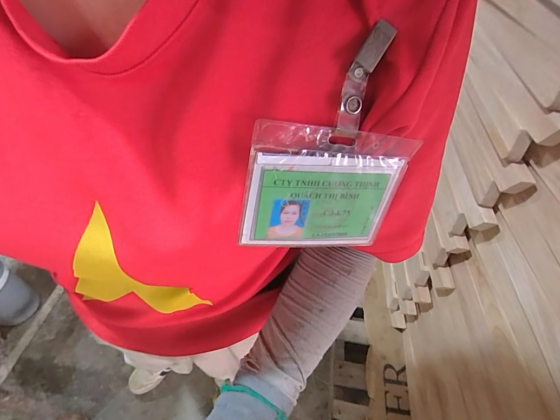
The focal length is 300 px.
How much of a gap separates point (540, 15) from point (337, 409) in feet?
3.671

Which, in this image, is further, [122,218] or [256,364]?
[256,364]

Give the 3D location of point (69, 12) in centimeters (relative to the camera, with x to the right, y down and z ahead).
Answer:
(-10.4, -9.7, 14.9)

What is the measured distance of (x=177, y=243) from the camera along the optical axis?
0.598 feet

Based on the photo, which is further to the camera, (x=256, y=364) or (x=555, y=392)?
(x=555, y=392)

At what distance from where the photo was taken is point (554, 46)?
1.766ft

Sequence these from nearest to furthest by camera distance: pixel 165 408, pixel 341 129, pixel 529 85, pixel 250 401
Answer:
pixel 341 129
pixel 250 401
pixel 529 85
pixel 165 408

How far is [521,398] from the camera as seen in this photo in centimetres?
56.5

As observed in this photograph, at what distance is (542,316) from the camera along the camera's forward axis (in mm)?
531

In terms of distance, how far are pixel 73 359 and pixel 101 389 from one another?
0.150 meters

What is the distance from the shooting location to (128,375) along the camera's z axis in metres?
1.065

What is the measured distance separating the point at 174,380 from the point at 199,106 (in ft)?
3.790

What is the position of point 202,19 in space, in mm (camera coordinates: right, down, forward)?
(-36, -88, 139)

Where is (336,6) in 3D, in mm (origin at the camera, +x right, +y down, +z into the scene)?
(26, -93, 138)

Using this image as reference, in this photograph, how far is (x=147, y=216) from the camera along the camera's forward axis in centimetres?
17.9

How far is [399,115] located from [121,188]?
15.9 cm

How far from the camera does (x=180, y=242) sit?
18.2 centimetres

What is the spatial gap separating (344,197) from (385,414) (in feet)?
3.377

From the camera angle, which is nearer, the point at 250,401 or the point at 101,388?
the point at 250,401

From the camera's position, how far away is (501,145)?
0.608m

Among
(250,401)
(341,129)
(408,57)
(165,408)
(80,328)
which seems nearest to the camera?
(408,57)

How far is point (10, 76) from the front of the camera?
5.95 inches

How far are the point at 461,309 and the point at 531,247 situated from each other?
0.265 meters
